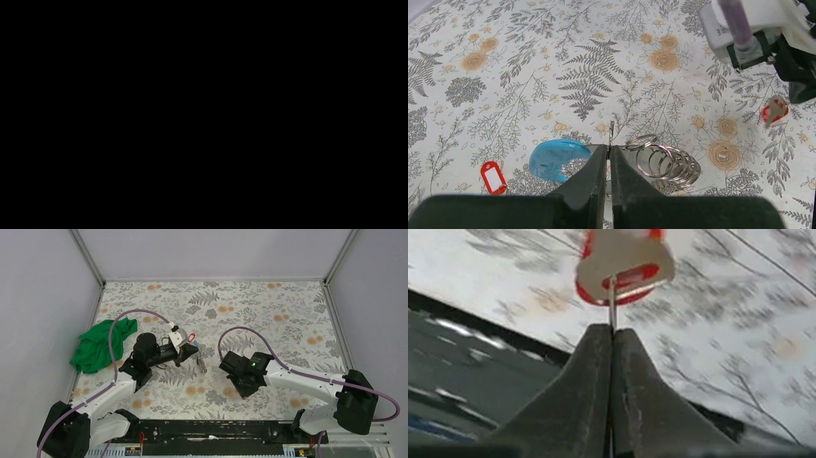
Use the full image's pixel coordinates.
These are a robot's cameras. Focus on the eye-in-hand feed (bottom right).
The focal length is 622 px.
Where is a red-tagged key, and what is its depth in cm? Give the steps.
Location: (625, 254)
Edges: (580, 258), (674, 267)
Apparent size = sqrt((674 - 580)^2 + (267 - 258)^2) = 94 px
Physical size ≈ 2.6 cm
Depth = focal length * physical size / apparent size = 622 * 2.6 / 94 = 17.2 cm
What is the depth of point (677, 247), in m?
0.219
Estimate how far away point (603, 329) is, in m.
0.141
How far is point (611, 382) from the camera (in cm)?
10.6
